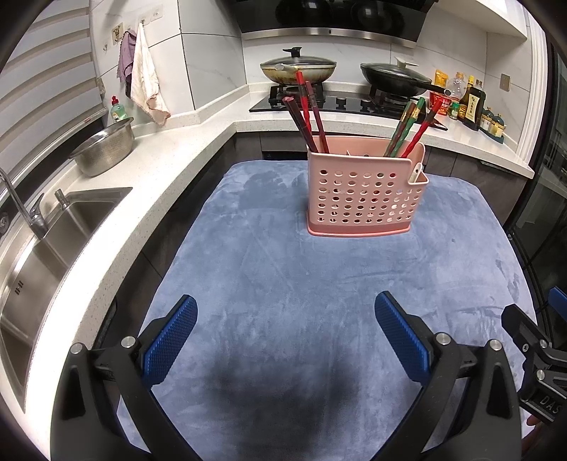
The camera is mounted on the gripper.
Query: Is the camera closer to the surface at (125, 185) than to the blue cloth at (284, 284)?
Result: No.
Query: Tell me the distance from the viewpoint to the white counter at (170, 170). [inches] Just the number.
Result: 17.0
Query: The blue cloth at (284, 284) is how far from the surface at (204, 372) (inches)? Just the number.
Result: 6.4
Query: Figure out whether the surface at (204, 372) or the pink perforated utensil holder at (365, 193) is nearer the camera.
Result: surface at (204, 372)
Query: Which sits closer to the camera, the surface at (201, 239) or the surface at (239, 175), in this frame?
Result: surface at (201, 239)
Query: I need to know: is the surface at (360, 213) nearer the camera than the surface at (273, 418) is?
Result: No.
